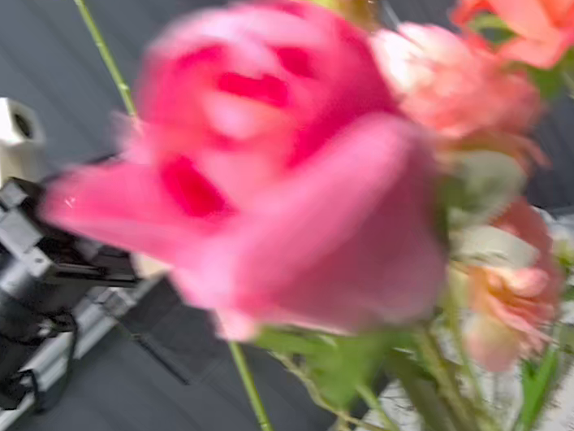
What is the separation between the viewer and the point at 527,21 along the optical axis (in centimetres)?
15.4

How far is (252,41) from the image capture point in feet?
0.292

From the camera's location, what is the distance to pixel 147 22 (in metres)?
0.851

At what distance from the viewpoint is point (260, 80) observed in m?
0.087

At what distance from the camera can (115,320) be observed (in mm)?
781

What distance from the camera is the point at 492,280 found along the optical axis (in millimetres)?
181

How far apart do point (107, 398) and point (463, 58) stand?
2.455 feet

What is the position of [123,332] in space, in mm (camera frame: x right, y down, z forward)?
(-206, 150, 807)

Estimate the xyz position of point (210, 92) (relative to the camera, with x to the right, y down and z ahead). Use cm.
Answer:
(-1.0, -1.7, 9.0)

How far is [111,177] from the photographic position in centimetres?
9.5

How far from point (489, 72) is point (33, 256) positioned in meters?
0.324

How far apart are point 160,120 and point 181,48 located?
11mm

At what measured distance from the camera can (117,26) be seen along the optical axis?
83.8cm

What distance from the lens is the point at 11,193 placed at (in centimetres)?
40.6

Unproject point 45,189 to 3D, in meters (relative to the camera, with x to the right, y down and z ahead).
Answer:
(-0.153, -0.013, 0.425)

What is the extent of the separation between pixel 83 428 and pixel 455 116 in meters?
0.756
